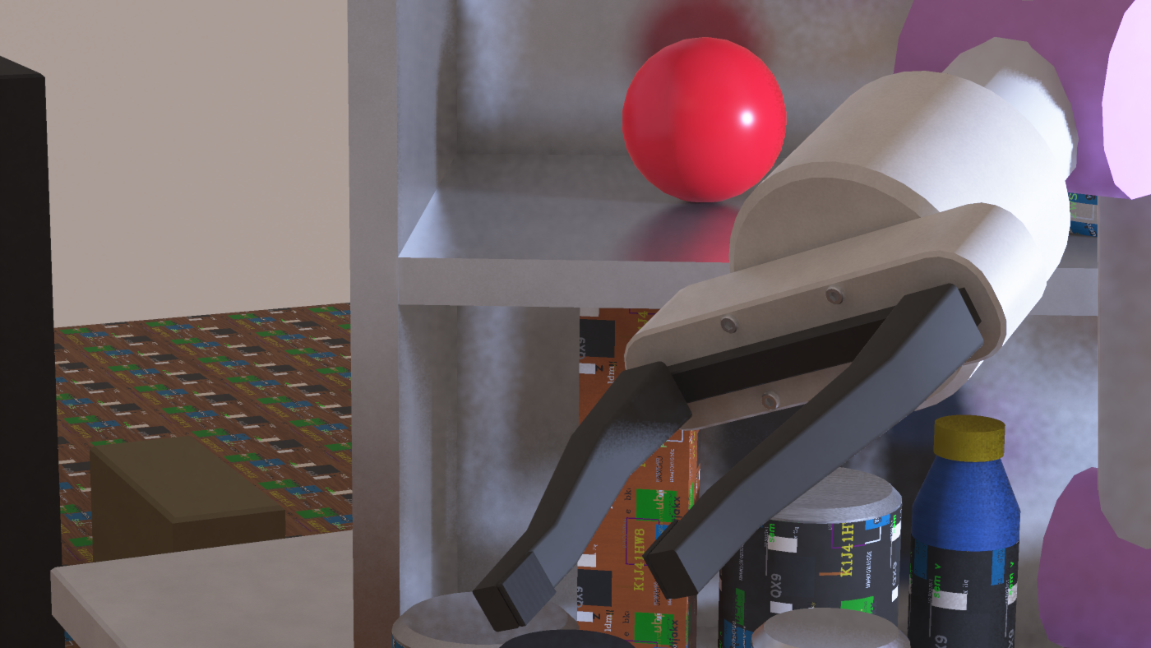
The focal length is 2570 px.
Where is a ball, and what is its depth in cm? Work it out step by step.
Pixel: (704, 119)
Opposite edges: (704, 37), (704, 201)
Span in the image = 201 − 37 = 164 px
True span ≈ 6.5 cm
Distance = focal length × true span ÷ span in the image = 2570 × 6.5 ÷ 164 = 101.9 cm
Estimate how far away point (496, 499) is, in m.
1.207
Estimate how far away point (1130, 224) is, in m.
0.795
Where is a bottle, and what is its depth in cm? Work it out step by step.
Pixel: (964, 541)
Opposite edges: (912, 530), (1018, 534)
Span in the image = √((1018 − 912)² + (534 − 530)²) = 106 px
True span ≈ 4.5 cm
Distance = focal length × true span ÷ span in the image = 2570 × 4.5 ÷ 106 = 109.1 cm
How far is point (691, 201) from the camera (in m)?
1.037
